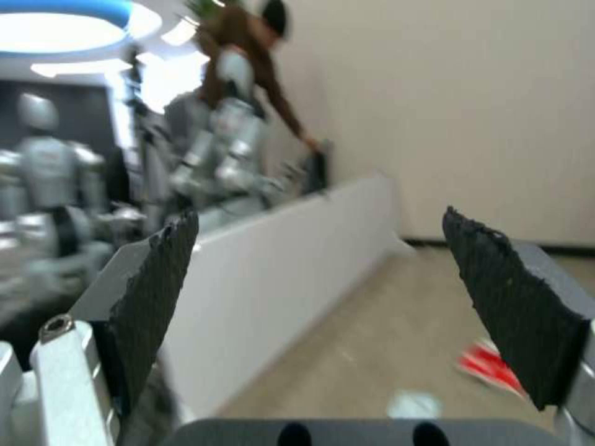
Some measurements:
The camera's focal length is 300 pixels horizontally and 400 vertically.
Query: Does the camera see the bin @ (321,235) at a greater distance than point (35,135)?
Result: No.
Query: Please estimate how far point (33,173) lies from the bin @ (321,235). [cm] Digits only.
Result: 221.8
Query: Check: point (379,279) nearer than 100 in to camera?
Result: Yes.
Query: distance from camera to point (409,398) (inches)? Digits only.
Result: 33.7
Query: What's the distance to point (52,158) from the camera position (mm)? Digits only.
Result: 2220
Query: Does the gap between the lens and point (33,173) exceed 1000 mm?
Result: Yes.
